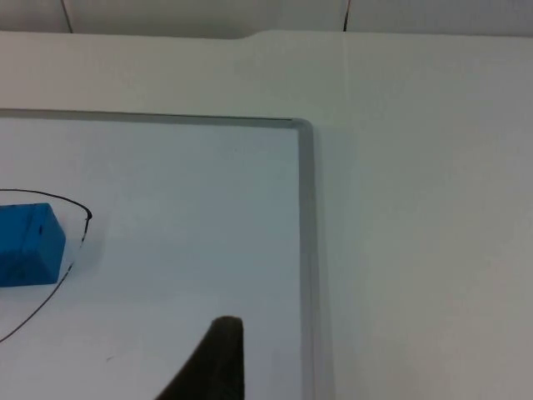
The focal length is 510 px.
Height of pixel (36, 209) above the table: 52 mm
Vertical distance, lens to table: 370 mm
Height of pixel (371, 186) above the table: 0 mm
